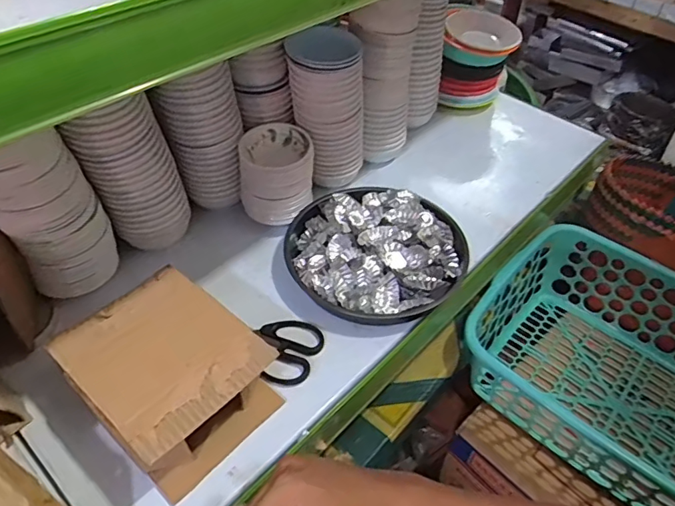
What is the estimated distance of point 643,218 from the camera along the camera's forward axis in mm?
715

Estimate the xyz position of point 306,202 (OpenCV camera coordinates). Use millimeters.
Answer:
(-40, -66, 670)

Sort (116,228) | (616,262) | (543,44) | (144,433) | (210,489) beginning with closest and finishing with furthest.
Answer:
(144,433) < (210,489) < (116,228) < (616,262) < (543,44)

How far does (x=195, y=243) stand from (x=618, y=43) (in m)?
2.086

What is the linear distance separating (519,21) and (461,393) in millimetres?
2034

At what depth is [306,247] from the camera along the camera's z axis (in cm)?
62.0

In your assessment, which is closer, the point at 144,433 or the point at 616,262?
the point at 144,433

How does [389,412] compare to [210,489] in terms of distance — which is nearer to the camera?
[210,489]

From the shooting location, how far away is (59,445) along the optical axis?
48.3 centimetres

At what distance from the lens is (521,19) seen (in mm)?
2335

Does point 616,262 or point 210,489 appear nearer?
point 210,489

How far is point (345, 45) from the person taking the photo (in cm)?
58.9

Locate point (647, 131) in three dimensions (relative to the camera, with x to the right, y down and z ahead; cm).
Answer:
(117.9, -46.3, 184.5)

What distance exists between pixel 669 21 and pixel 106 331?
7.270 ft

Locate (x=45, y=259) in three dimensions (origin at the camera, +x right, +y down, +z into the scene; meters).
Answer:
(-0.292, 0.006, 0.537)

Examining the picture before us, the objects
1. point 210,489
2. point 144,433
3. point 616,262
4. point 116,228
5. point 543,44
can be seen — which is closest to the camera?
point 144,433

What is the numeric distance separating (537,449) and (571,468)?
0.049 m

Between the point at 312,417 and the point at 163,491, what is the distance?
5.54 inches

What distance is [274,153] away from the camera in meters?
0.654

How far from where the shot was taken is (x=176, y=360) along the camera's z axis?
0.451m

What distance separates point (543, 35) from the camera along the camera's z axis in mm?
2278

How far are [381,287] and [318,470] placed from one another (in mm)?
247

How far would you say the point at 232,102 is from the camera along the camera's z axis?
61.8 centimetres
